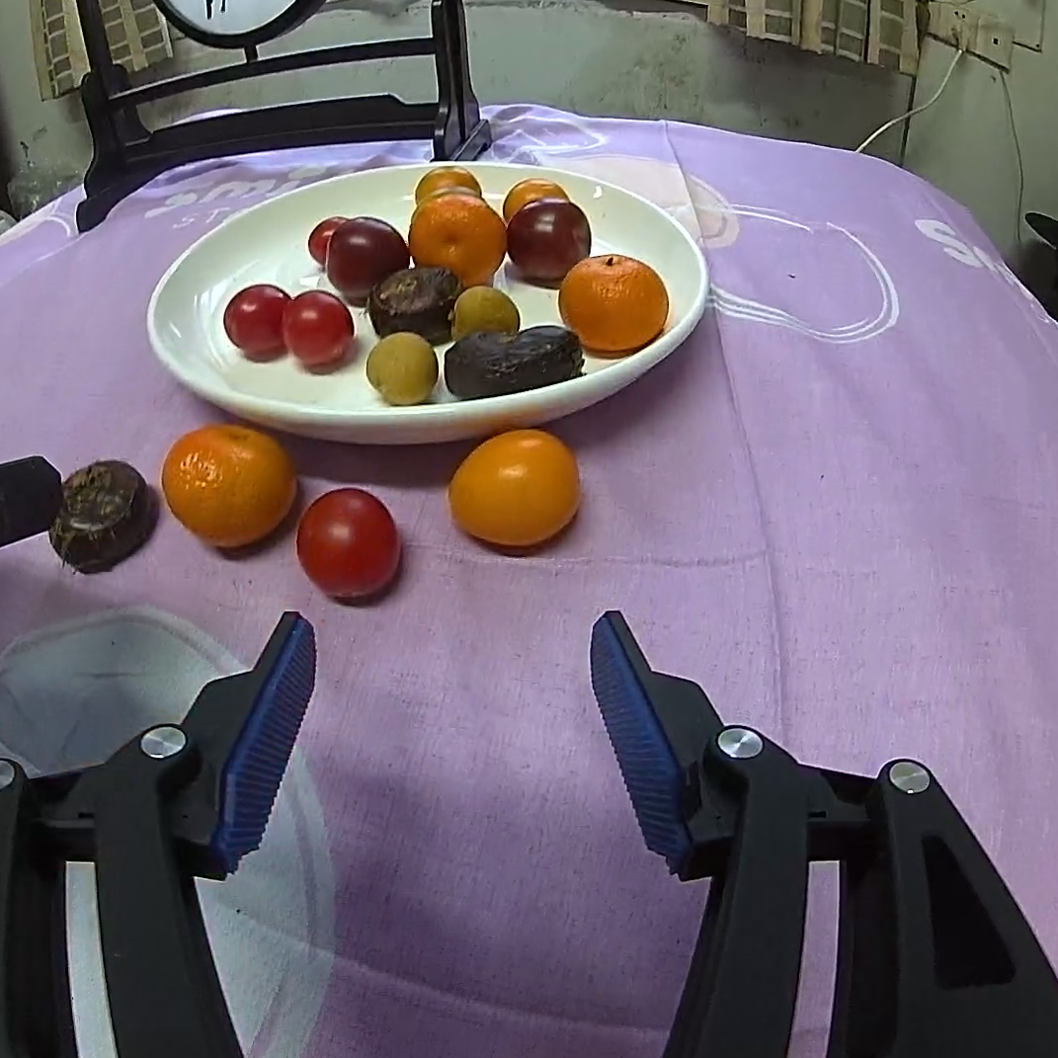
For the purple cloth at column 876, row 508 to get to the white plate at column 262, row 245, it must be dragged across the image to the left.
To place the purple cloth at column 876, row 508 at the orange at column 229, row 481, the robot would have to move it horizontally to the left in the image.
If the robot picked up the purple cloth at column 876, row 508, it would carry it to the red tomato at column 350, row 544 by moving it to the left in the frame.
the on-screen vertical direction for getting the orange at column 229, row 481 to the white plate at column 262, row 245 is up
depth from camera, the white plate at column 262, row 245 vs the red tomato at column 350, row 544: farther
